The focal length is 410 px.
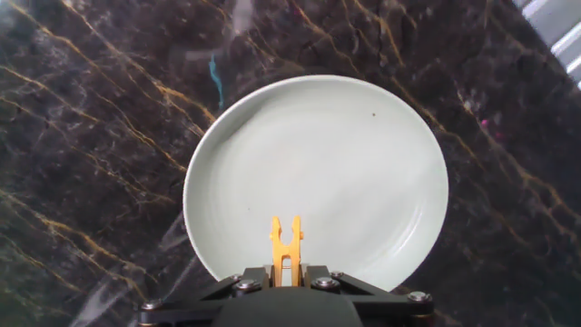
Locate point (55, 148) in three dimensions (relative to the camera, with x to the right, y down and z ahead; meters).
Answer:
(-0.178, -0.008, 0.309)

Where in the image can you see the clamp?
[285, 249]

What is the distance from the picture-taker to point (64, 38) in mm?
283

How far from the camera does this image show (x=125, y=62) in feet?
0.953

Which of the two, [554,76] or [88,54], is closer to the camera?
[88,54]

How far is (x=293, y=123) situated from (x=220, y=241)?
0.111 m

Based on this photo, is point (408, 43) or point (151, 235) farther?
point (151, 235)

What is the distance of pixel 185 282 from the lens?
35.6cm

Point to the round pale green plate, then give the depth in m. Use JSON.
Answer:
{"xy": [317, 144], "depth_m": 0.316}

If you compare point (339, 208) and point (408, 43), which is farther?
point (339, 208)

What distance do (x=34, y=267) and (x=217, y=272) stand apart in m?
0.158

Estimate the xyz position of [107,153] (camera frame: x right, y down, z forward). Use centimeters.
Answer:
(-14.1, -0.5, 31.2)

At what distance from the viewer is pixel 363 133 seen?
31.3cm

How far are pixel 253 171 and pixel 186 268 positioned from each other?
0.354 ft

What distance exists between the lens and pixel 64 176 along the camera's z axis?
1.039 feet

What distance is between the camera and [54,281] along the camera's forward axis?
0.348m

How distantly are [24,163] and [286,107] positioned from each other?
202 millimetres

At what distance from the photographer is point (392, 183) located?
33.0 cm

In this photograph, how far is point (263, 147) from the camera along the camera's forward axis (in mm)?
313
